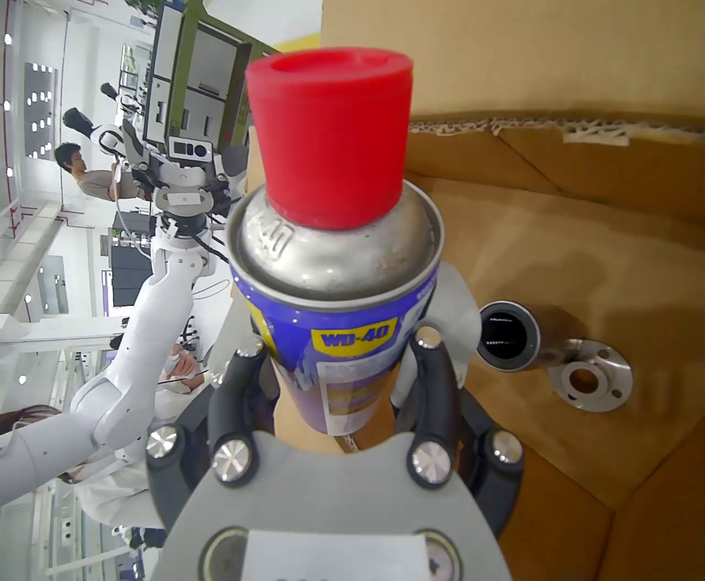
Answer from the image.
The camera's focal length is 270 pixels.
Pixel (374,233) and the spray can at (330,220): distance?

roughly 1.2 centimeters

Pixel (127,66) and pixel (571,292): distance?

roughly 683.8 centimeters

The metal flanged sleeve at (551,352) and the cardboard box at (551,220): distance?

roughly 11.2 centimeters

